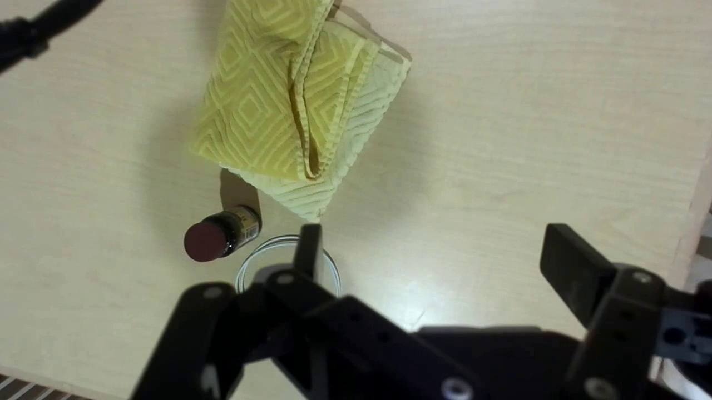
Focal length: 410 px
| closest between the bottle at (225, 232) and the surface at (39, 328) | the bottle at (225, 232) |
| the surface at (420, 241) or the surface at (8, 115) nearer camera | the surface at (420, 241) |
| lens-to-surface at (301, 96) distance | 16.4 in |
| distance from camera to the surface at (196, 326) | 3.7 in |
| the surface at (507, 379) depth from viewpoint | 3.2 in |
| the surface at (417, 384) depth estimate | 2.8 in |
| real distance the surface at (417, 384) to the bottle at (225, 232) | 14.6 in |
